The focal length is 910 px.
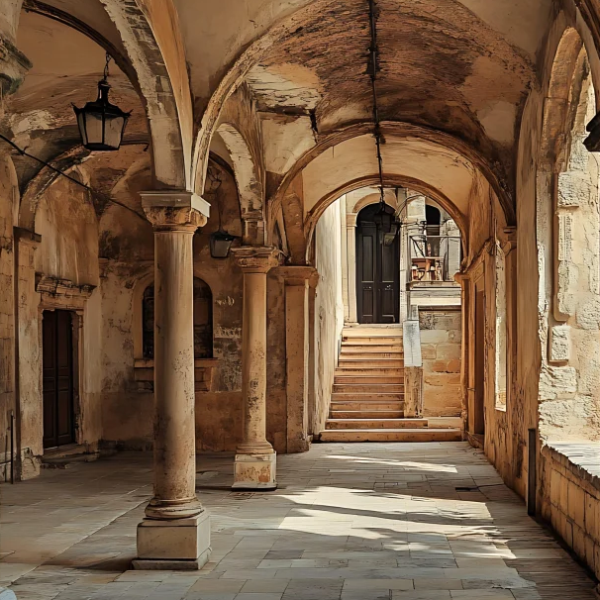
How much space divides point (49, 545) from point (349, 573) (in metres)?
2.66

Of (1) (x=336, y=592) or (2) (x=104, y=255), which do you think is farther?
(2) (x=104, y=255)

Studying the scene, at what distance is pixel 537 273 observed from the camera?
8.29 m

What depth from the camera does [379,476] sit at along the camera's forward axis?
1173 centimetres

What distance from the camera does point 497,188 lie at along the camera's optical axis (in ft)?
35.2

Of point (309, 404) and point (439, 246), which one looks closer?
point (309, 404)

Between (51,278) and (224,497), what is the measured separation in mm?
4566

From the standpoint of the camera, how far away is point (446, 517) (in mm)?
8677

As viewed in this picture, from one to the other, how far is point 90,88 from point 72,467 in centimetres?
564

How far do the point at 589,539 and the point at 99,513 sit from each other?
4.96m

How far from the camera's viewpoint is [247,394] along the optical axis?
1099cm

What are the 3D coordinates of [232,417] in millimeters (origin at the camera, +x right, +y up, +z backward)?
(-1091, -1888, -14617)

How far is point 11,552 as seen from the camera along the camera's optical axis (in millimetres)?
7178

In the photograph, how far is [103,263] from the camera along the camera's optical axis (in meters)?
15.0

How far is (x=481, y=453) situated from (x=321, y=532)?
6.88 metres

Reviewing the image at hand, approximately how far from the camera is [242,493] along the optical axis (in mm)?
10425

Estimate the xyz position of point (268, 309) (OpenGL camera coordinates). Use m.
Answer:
(-0.51, -0.15, -14.94)

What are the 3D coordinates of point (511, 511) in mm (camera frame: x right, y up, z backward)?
(2078, -2078, -8907)

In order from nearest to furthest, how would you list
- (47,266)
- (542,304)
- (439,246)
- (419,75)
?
(542,304), (419,75), (47,266), (439,246)

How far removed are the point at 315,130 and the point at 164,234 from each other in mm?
4778

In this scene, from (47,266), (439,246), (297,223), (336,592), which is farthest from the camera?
(439,246)

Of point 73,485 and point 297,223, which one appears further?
point 297,223

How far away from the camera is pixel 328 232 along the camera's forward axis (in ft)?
65.4
